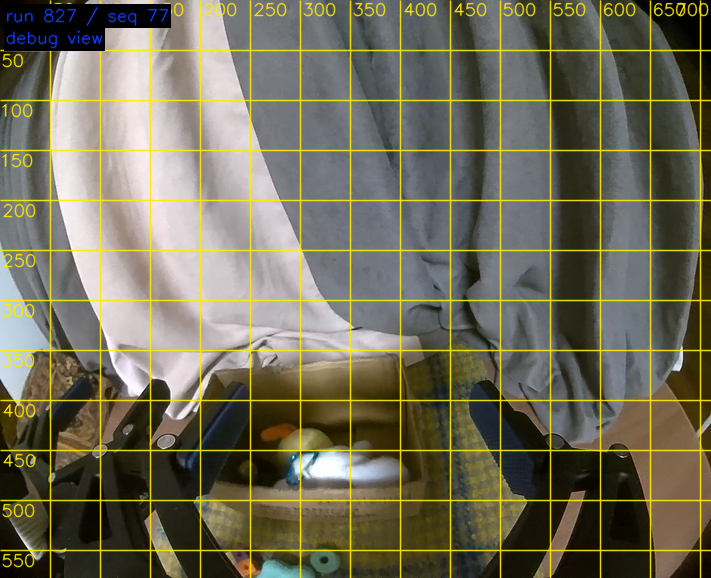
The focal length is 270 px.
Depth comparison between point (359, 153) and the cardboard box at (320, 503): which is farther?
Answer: point (359, 153)
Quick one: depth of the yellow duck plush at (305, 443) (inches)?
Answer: about 11.8 inches
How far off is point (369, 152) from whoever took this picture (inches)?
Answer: about 10.1 inches
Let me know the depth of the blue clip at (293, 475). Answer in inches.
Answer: about 8.2 inches
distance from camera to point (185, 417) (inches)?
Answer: about 16.8 inches
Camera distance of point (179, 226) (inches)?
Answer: about 11.9 inches
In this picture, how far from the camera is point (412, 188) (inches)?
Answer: about 11.9 inches
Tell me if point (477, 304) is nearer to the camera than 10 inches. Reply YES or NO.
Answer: NO
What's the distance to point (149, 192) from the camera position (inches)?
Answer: about 11.5 inches
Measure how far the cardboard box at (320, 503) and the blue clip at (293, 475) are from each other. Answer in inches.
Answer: about 1.4 inches
